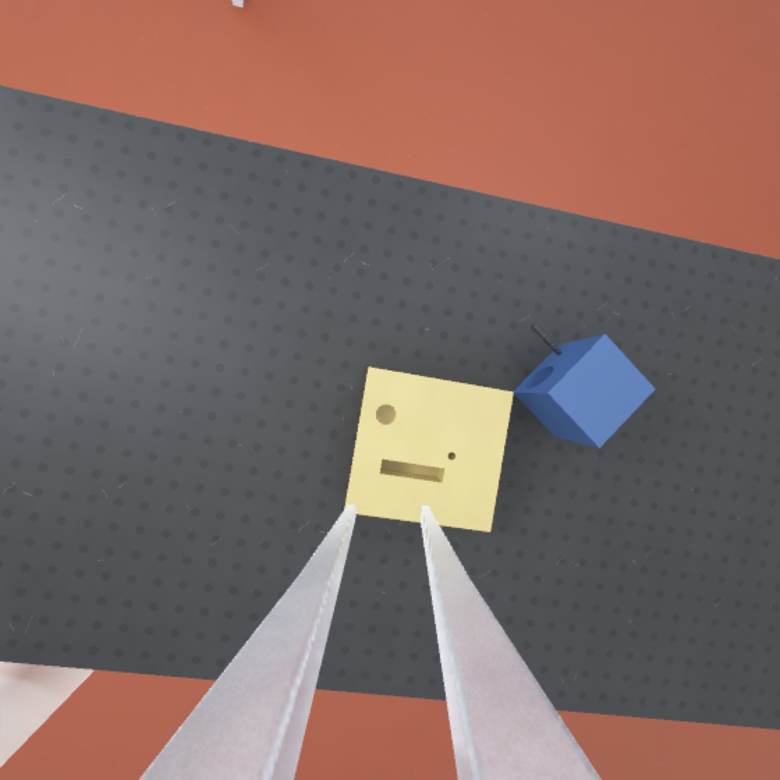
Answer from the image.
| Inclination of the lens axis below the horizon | 86 degrees |
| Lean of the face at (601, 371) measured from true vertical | 90 degrees |
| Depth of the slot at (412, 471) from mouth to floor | 21 mm |
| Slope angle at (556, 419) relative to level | 90 degrees |
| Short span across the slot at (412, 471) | 14 mm |
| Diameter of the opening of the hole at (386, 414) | 20 mm |
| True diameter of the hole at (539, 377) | 32 mm |
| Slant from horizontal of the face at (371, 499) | 0 degrees |
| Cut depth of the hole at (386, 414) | 9 mm |
